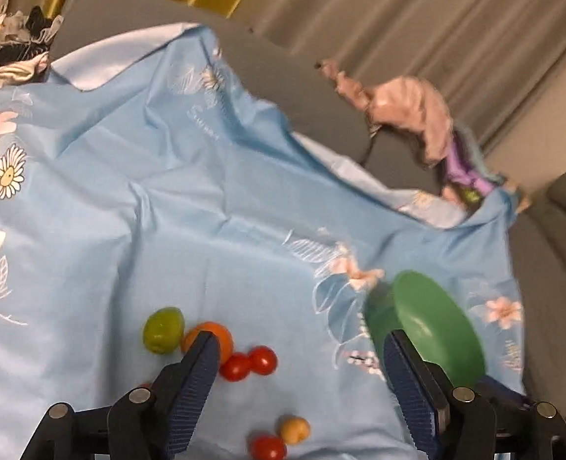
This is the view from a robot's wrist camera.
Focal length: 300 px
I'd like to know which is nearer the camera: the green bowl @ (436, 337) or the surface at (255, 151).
the green bowl @ (436, 337)
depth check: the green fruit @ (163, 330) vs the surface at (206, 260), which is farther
the surface at (206, 260)
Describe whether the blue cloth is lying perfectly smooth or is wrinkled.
The blue cloth is wrinkled.
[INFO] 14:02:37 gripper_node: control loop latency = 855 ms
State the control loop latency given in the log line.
855 ms
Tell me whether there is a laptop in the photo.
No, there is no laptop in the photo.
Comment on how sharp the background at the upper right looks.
The background at the upper right looks soft and blurry.
